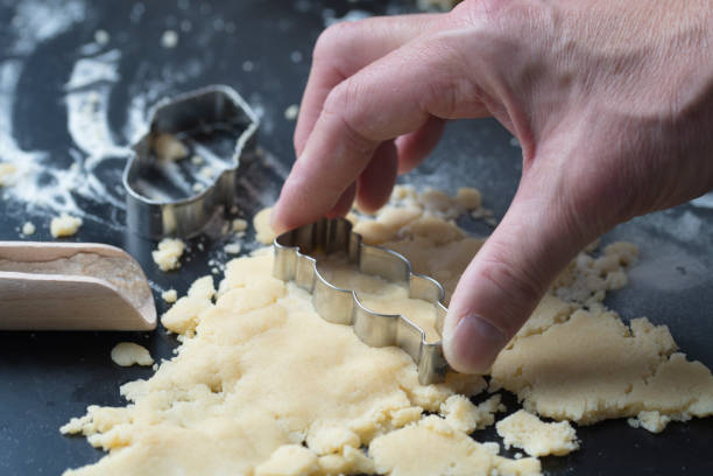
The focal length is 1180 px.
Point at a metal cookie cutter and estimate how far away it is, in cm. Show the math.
Pixel: (350, 300)
Edge pixels: (287, 232), (447, 365)
Span in pixels = sqrt((447 - 287)^2 + (365 - 232)^2) = 208 px
Real span: about 6.6 cm
Distance = focal length * real span / span in pixels = 1180 * 6.6 / 208 = 37.4 cm
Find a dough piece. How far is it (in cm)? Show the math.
Pixel: (537, 435)
Edge pixels: (495, 425), (578, 443)
Span in pixels = sqrt((578 - 495)^2 + (443 - 425)^2) = 85 px
Real span: about 2.4 cm
Distance = focal length * real span / span in pixels = 1180 * 2.4 / 85 = 33.3 cm
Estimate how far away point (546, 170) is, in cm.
31.6
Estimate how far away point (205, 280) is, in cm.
38.9
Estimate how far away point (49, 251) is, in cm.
36.6
